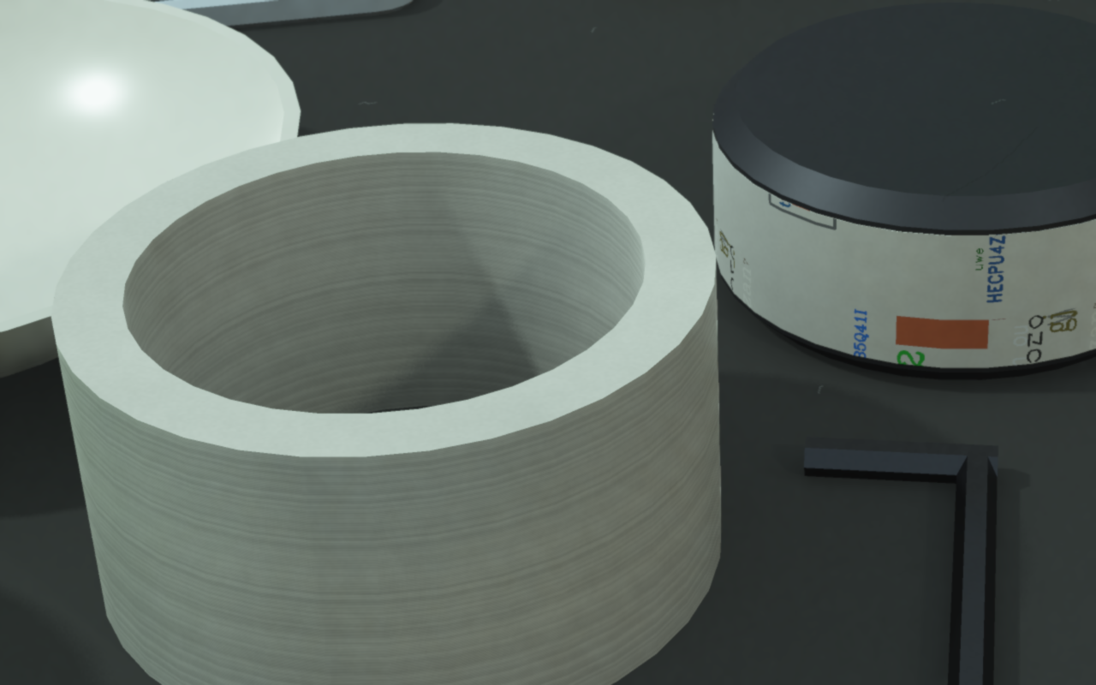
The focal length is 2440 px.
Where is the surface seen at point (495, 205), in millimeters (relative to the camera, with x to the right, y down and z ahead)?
(-8, -22, 389)

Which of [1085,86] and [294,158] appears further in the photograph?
[1085,86]

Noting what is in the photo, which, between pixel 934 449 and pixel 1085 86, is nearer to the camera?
pixel 934 449

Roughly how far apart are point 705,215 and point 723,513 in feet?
0.32

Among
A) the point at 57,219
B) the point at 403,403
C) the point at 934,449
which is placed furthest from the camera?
the point at 57,219

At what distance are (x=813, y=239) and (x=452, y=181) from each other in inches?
2.41

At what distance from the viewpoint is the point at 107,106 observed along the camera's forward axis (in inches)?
19.28

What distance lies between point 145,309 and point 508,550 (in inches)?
2.99

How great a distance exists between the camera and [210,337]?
38.7 centimetres

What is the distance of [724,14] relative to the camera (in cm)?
54.4

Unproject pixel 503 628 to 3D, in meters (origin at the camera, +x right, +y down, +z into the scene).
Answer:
(-0.006, 0.039, 0.332)

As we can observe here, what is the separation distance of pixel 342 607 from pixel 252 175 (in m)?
0.09

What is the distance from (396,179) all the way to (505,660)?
0.09 metres

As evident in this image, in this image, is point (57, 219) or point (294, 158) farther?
point (57, 219)

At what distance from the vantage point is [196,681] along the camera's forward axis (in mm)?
346

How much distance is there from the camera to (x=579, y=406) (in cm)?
32.2

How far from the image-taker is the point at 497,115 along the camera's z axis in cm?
50.7

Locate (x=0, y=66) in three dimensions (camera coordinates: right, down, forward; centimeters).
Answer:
(-11.2, -5.6, 49.9)

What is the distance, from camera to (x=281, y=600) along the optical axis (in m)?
0.33

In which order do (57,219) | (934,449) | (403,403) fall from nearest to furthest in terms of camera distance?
1. (934,449)
2. (403,403)
3. (57,219)

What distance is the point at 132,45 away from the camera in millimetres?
492

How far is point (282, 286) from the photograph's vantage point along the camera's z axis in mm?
394

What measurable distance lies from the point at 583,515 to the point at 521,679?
0.03 m
